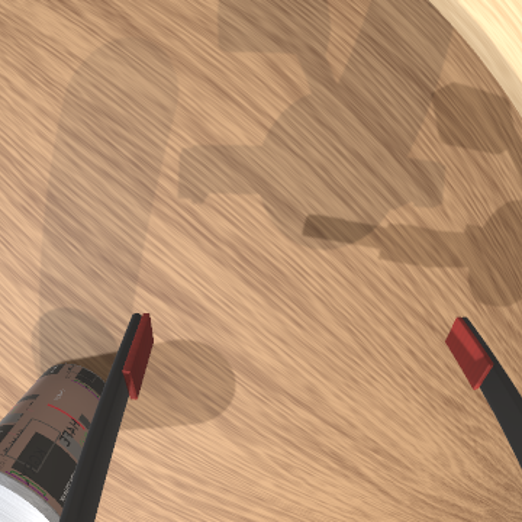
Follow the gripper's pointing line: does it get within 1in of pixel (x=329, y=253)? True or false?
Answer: False
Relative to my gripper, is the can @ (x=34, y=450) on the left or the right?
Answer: Left
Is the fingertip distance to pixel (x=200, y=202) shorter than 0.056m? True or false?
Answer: False
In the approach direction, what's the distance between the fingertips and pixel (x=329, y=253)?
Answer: 10.8cm
